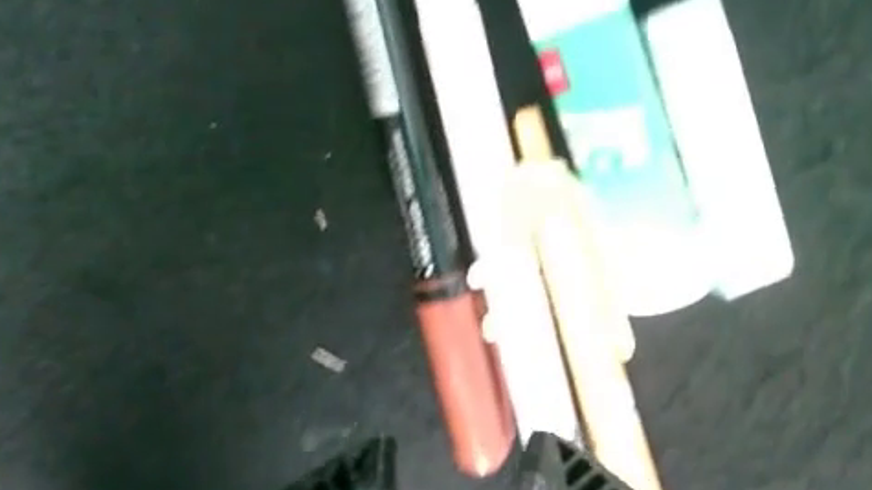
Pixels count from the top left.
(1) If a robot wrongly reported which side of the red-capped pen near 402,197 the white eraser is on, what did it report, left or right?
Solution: left
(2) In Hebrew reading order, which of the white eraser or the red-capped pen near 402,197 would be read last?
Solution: the red-capped pen
